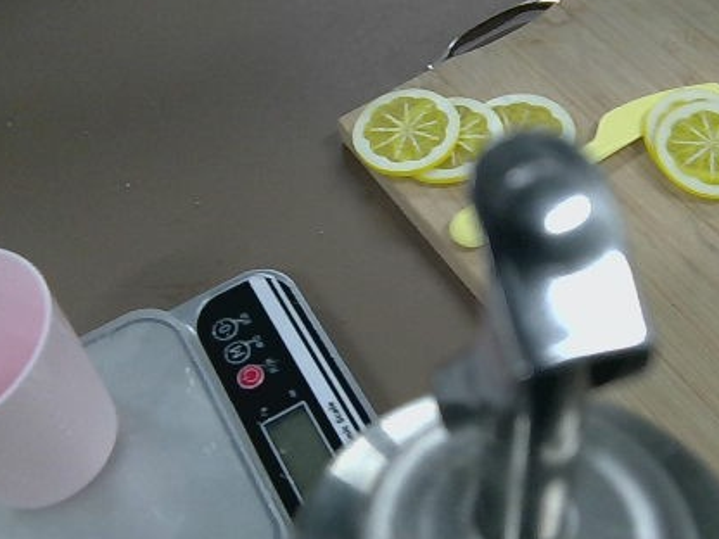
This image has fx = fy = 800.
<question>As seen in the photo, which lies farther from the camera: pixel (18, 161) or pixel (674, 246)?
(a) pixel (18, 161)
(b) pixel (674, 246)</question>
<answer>(a) pixel (18, 161)</answer>
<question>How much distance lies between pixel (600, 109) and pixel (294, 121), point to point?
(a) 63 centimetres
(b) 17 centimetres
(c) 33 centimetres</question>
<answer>(b) 17 centimetres</answer>
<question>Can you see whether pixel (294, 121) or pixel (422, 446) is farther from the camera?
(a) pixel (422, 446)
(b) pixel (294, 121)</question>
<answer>(b) pixel (294, 121)</answer>
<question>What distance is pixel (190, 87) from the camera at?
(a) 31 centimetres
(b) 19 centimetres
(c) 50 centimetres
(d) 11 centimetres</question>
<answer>(c) 50 centimetres</answer>
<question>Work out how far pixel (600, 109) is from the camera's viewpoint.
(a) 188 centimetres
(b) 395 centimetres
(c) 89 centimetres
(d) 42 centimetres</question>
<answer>(d) 42 centimetres</answer>
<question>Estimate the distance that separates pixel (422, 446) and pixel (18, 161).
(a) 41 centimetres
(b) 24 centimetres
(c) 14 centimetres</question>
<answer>(a) 41 centimetres</answer>
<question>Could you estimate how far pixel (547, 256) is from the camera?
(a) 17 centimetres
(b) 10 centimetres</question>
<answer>(b) 10 centimetres</answer>
